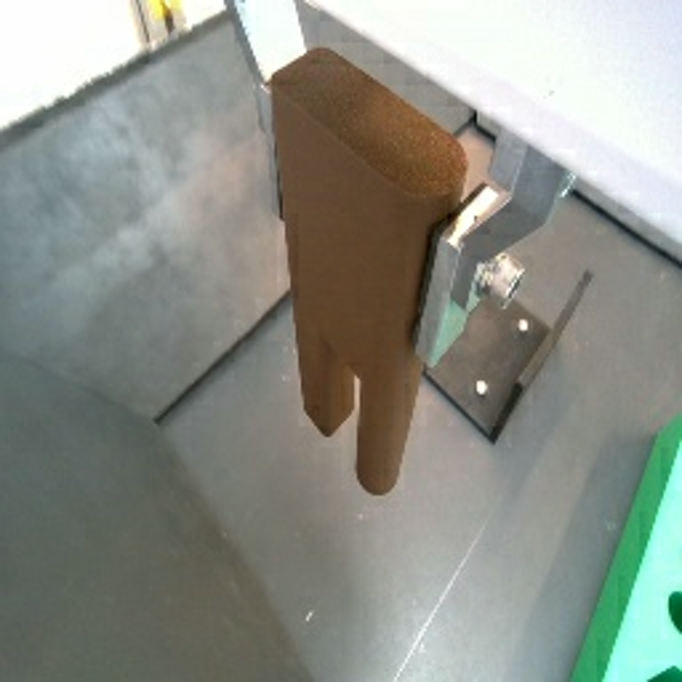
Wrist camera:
From the viewpoint of this photo, the surface at x=142, y=25 is 43.9 centimeters away.
From the viewpoint of this photo, the surface at x=254, y=408 is 38.8 centimeters away.
From the viewpoint of this photo, the surface at x=390, y=150 is 11.6 centimeters away.
From the viewpoint of this photo, the surface at x=576, y=121 is 6.7 centimeters away.
From the viewpoint of this photo, the surface at x=265, y=302 is 42.4 centimeters away.
